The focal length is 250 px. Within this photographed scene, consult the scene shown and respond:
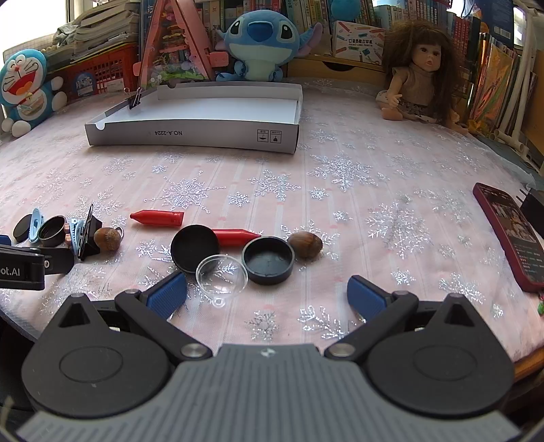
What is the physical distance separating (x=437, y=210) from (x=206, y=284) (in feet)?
0.731

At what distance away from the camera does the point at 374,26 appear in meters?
0.465

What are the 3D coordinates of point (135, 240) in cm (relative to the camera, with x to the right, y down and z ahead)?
(-10.2, 1.9, 17.5)

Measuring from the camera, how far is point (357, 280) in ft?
0.421

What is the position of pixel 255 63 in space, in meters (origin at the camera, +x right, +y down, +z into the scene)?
(-0.025, -0.294, 0.425)

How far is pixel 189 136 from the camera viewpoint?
0.276 metres

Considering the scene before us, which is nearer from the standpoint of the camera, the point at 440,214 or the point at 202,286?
the point at 202,286

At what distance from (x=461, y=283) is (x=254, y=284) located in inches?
6.28

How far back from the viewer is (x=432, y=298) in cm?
14.3

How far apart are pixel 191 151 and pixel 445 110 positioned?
505 mm

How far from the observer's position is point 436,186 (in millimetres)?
249

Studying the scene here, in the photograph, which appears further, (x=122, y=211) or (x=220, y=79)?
(x=220, y=79)

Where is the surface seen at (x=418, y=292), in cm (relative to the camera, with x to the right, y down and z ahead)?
(10.3, 5.3, 14.8)

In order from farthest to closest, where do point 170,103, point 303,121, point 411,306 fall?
point 170,103 → point 303,121 → point 411,306

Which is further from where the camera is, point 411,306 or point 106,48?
point 106,48

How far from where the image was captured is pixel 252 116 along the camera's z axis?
0.365m

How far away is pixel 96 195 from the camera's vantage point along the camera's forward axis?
0.707ft

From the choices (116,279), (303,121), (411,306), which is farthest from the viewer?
(303,121)

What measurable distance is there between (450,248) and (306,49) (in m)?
0.477

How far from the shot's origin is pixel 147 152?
0.907ft

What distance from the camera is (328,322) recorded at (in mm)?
135

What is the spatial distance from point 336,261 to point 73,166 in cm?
33.4

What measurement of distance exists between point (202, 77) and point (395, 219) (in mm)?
451
